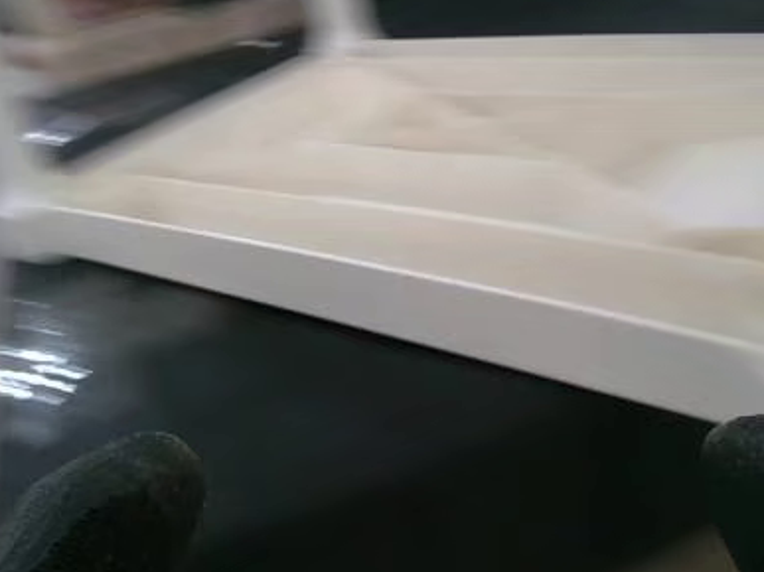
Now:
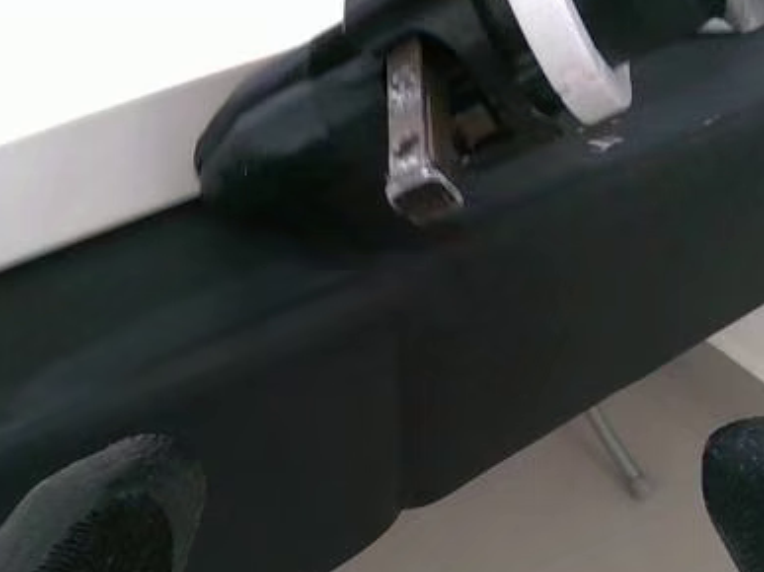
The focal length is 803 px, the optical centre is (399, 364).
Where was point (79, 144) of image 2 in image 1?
hidden
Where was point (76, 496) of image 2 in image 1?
on the gripper
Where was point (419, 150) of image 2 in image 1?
moved
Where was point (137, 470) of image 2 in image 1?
on the gripper
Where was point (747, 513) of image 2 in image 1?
on the gripper
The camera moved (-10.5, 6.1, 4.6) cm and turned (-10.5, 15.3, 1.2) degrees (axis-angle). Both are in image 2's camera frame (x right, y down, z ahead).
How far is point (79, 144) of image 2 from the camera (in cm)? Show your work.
In image 1: hidden, so can't triangulate
Depth by eye ≈ 22.6 cm
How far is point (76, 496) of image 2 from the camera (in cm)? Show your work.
In image 1: it moves with the camera, so can't triangulate
Depth by eye ≈ 7.9 cm
